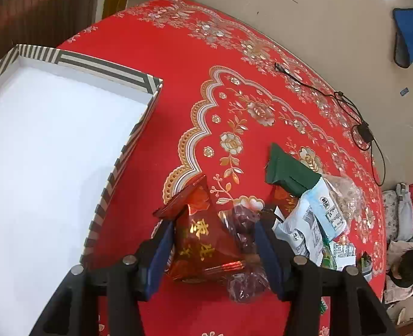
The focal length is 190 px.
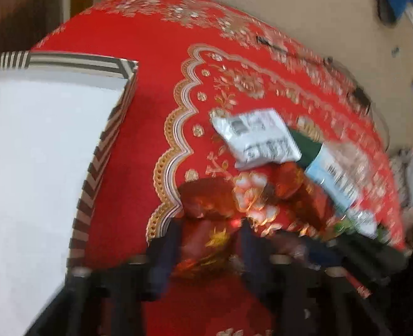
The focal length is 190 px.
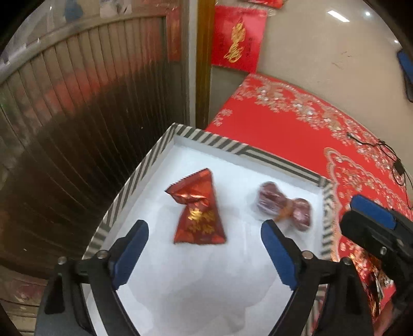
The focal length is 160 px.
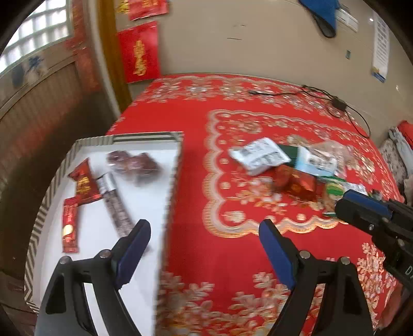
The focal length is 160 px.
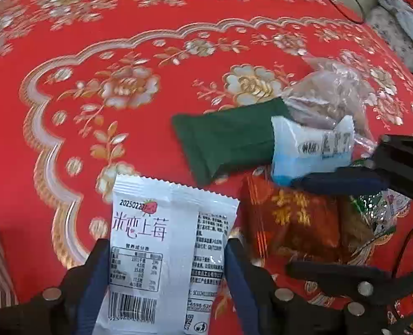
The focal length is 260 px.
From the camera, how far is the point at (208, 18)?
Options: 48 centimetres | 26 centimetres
26 centimetres
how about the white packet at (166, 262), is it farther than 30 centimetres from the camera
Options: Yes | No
No
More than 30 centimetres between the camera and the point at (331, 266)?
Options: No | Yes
No
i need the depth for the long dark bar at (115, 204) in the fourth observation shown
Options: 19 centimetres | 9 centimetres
19 centimetres
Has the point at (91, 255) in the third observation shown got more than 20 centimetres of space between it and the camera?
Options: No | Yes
No
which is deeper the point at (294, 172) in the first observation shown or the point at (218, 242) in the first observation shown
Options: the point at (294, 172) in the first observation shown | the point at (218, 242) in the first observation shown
the point at (294, 172) in the first observation shown
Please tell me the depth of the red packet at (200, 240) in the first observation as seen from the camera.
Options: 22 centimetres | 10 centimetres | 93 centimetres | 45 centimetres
10 centimetres
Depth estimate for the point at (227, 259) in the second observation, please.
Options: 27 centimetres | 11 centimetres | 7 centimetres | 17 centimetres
11 centimetres
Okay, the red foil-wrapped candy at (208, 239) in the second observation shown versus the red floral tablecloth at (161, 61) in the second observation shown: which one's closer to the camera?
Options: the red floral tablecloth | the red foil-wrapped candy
the red foil-wrapped candy
